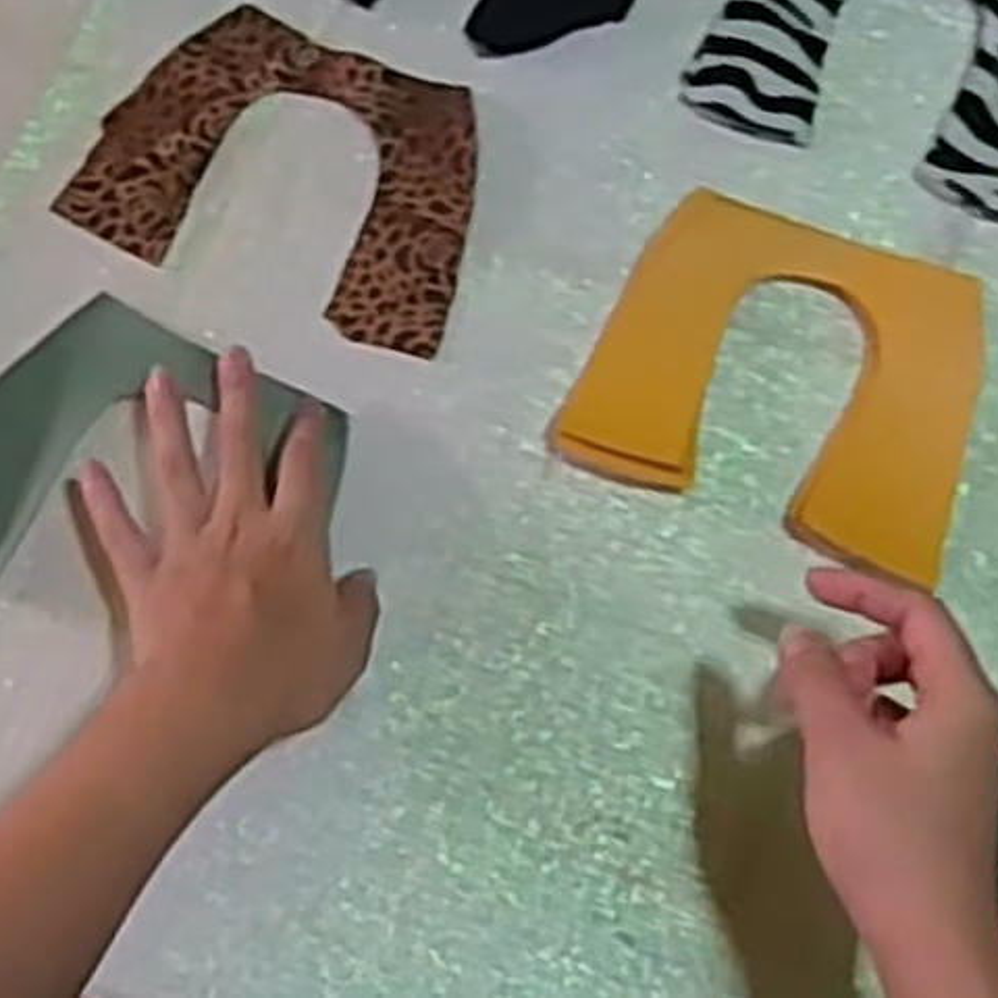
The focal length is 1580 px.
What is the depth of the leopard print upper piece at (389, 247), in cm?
65.2
